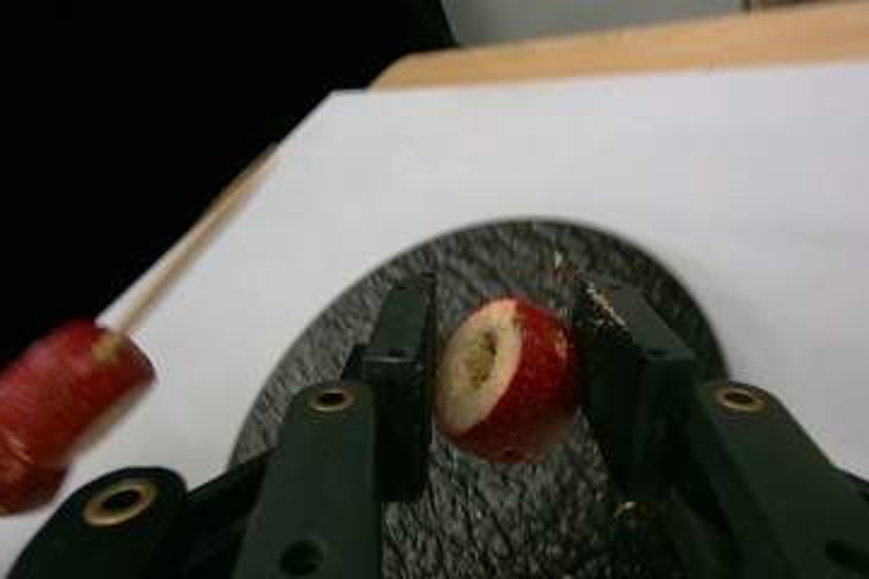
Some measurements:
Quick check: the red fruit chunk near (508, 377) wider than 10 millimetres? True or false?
True
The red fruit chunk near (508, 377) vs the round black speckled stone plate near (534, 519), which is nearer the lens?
The red fruit chunk
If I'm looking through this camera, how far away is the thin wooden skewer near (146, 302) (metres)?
Roughly 0.456 metres
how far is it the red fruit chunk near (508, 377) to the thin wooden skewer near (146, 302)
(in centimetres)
Roughly 46.6 centimetres
